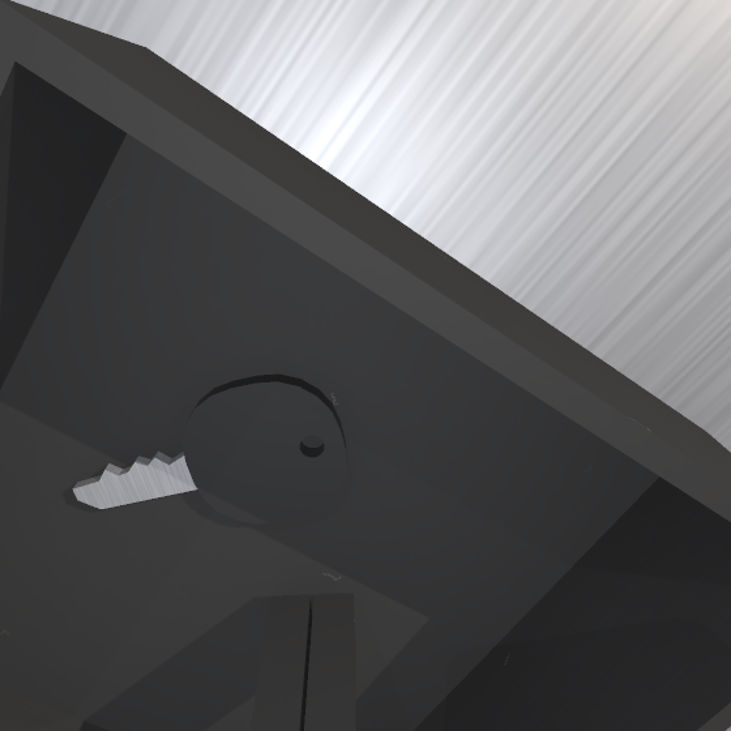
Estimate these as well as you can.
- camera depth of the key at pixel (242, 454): 9.8cm
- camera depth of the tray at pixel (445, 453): 10.2cm
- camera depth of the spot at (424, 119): 8.5cm
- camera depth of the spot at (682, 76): 8.4cm
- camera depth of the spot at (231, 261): 8.9cm
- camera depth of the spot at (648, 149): 8.8cm
